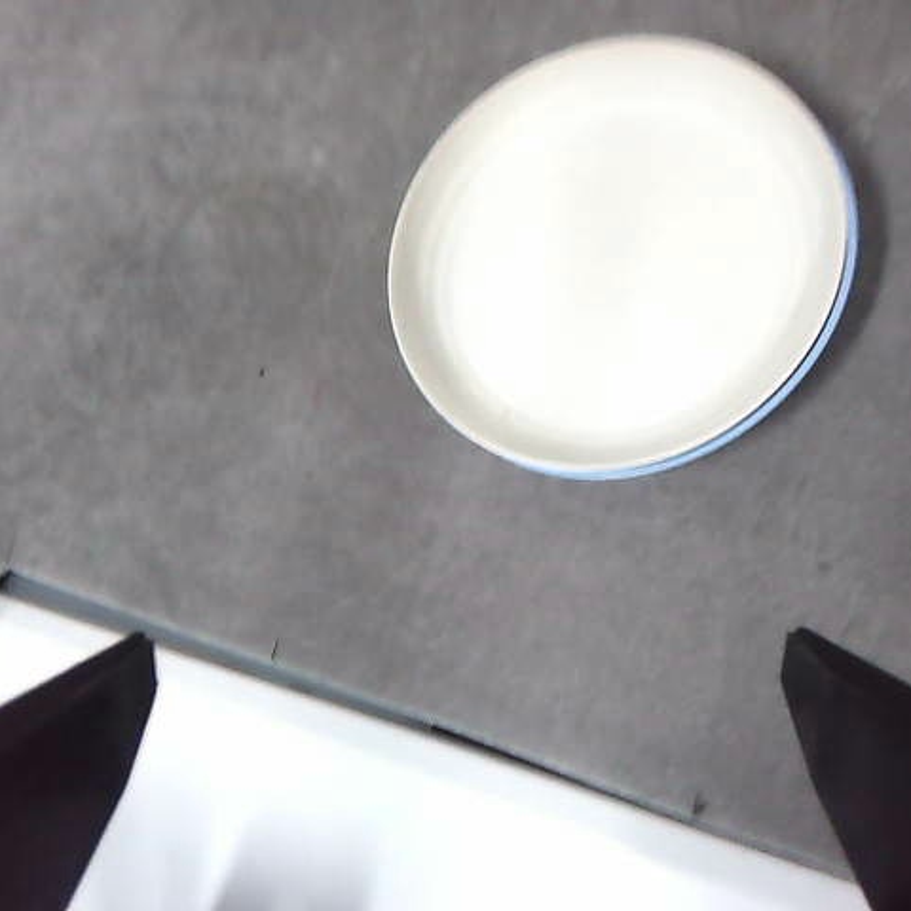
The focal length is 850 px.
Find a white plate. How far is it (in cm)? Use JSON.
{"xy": [615, 249], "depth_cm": 40.5}
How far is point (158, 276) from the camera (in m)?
0.544
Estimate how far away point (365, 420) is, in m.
0.451
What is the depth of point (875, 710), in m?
0.097
